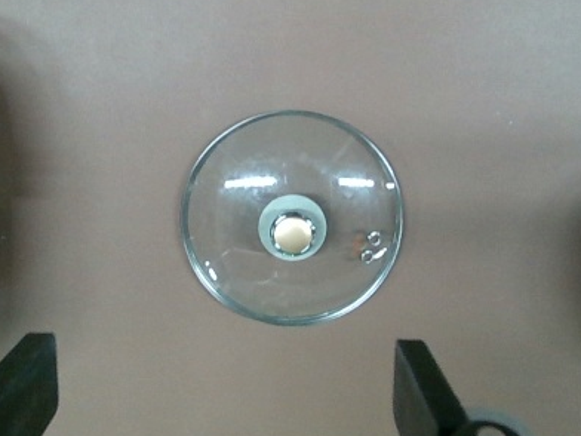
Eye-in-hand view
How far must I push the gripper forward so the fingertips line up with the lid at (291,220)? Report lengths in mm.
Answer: 410 millimeters
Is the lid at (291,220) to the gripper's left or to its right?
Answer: right
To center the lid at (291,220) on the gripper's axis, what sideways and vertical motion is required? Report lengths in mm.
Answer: right by 38 millimeters, then down by 41 millimeters
